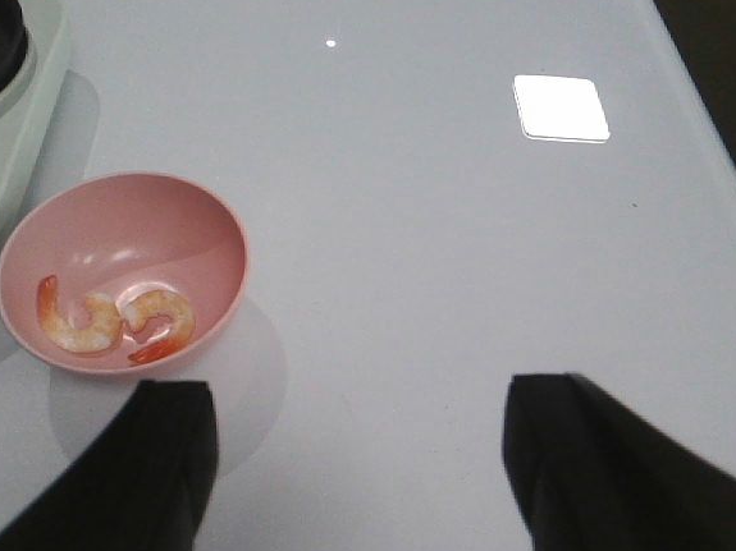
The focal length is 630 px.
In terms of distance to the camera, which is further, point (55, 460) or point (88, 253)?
point (88, 253)

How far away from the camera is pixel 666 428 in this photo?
0.401 m

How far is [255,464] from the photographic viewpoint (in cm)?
35.9

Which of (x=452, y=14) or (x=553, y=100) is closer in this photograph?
(x=553, y=100)

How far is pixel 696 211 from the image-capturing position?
501mm

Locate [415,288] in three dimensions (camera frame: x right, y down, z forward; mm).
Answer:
(32, 9, 432)

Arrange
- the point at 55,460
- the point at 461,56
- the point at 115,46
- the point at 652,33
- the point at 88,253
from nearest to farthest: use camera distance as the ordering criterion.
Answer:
the point at 55,460
the point at 88,253
the point at 115,46
the point at 461,56
the point at 652,33

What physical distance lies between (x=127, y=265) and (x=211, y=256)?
5.4cm

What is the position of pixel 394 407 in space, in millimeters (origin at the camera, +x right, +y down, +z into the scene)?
(16, 80, 387)

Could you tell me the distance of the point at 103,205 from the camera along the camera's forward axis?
0.380 m

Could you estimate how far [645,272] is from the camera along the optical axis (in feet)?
1.519

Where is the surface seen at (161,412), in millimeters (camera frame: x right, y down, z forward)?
(-34, 23, 104)

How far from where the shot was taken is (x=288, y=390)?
15.10 inches

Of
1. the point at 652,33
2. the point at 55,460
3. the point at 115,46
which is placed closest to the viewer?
the point at 55,460

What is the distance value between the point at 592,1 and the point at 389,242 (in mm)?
378

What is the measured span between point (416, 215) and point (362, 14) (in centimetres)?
23.6

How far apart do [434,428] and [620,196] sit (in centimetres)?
24.9

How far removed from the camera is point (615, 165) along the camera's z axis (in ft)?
1.696

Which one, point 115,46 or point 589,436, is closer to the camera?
point 589,436

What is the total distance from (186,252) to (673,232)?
0.358 meters

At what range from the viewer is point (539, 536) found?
0.101 m

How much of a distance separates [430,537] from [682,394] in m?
0.191

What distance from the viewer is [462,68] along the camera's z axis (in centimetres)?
56.1
